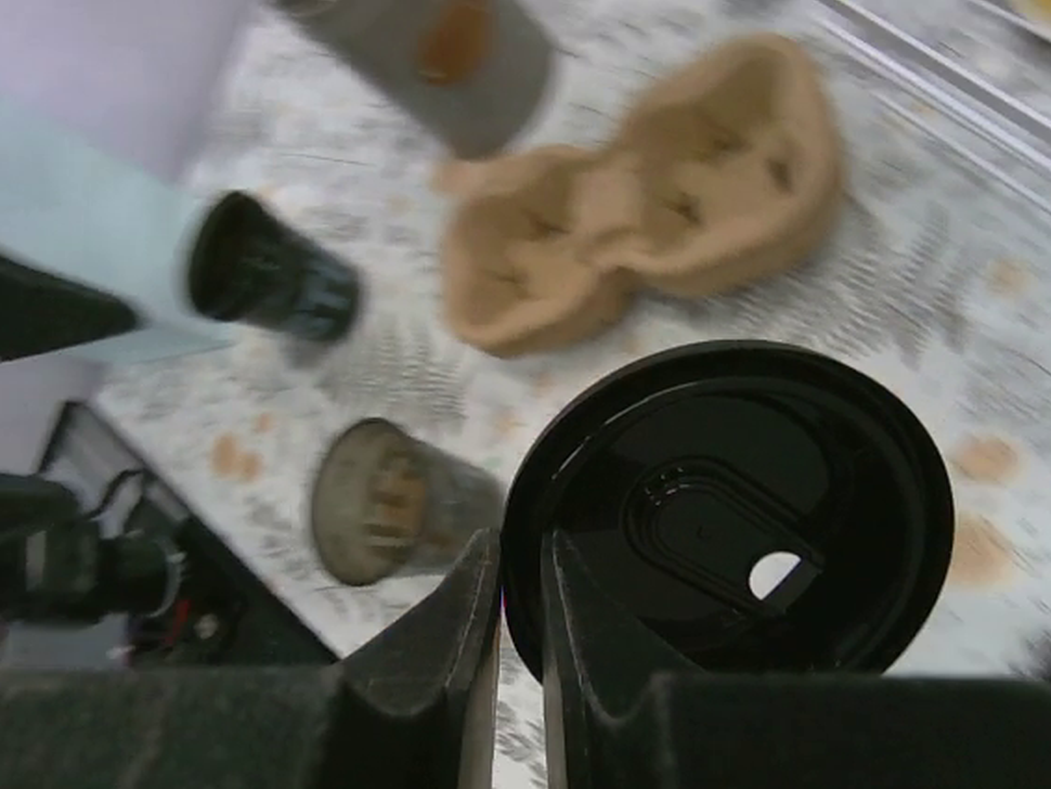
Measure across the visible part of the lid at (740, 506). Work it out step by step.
True span ≈ 8.6 cm
Endpoints: (507, 513), (951, 501)
Span in pixels = √((951 - 507)² + (513 - 501)²) = 444 px
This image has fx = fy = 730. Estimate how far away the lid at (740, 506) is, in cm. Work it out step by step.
Distance = focal length · true span / span in pixels = 730 · 8.6 / 444 = 14.1 cm
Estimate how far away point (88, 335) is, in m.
0.299
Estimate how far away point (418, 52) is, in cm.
41.4
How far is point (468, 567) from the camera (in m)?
0.119
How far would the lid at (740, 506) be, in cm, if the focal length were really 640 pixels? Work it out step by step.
Distance = focal length · true span / span in pixels = 640 · 8.6 / 444 = 12.4 cm
